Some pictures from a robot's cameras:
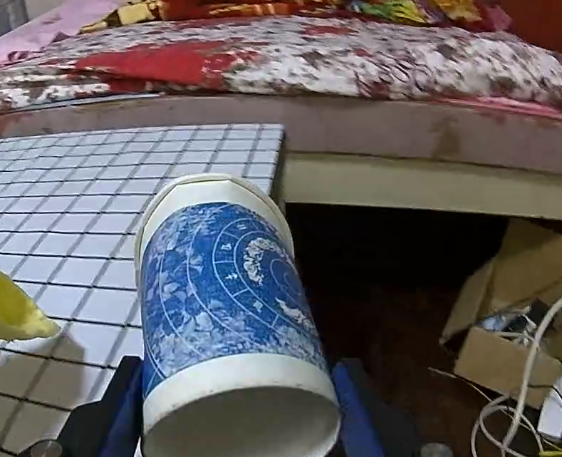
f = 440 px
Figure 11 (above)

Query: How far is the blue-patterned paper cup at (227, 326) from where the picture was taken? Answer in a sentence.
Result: The blue-patterned paper cup at (227, 326) sits about 3.9 in away.
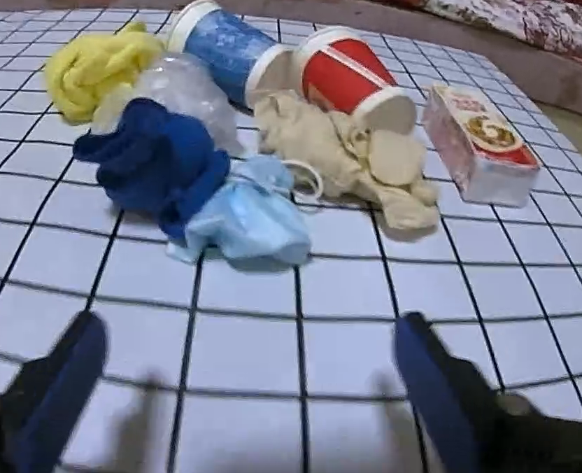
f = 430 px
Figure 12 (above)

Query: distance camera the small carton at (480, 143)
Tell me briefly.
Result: Depth: 10.2 in.
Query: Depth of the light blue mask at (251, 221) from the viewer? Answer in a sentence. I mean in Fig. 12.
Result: I'd say 7.4 in.
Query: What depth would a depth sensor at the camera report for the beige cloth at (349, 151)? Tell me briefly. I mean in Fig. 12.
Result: 8.9 in from the camera.
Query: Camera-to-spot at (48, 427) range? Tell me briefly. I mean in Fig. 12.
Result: Close to 2.7 in.
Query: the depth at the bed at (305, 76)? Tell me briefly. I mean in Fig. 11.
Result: Somewhere near 25.9 in.
